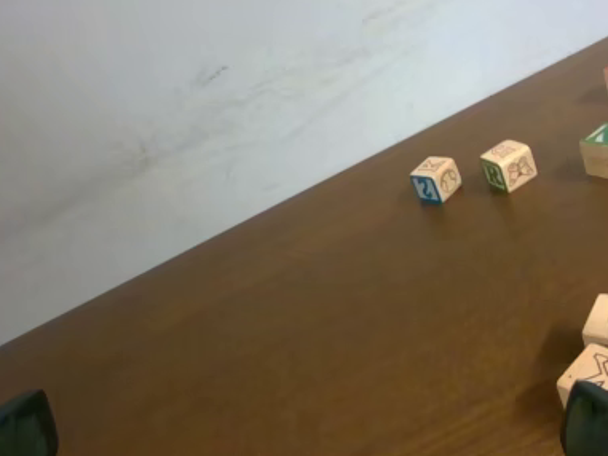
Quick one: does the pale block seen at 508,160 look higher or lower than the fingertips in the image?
higher
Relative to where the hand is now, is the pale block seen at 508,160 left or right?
right
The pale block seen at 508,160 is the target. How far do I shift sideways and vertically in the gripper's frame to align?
right: 16.0 cm, then down: 6.2 cm
